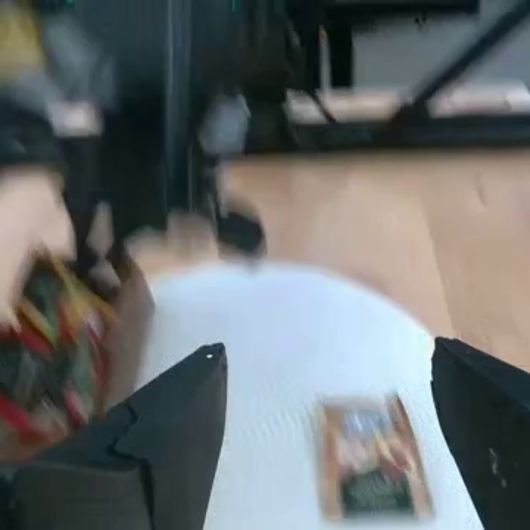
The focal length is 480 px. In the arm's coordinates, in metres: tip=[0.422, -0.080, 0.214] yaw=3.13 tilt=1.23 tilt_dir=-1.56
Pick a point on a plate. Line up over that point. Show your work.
Plate: at (262, 346)
Where the gripper would land: below the image
Offset right in the image ≈ -0.036 m
Offset up in the image ≈ 0.183 m
Image right, in the arm's axes = (cos(yaw), sin(yaw)) = (cos(3.13), sin(3.13)) = (-1.000, 0.012)
Image up, in the arm's axes = (-sin(yaw), cos(yaw)) = (-0.012, -1.000)
Move = offset right × image right + offset up × image up = -0.036 × (-1.000, 0.012) + 0.183 × (-0.012, -1.000) = (0.034, -0.183) m
New position = tip + move = (0.422, -0.080) + (0.034, -0.183) = (0.456, -0.263) m
Distance to move = √(0.034² + (-0.183)²) = 0.186 m
Lined up before moving (within 0.02 m)? 0.186 ≥ 0.02, so no
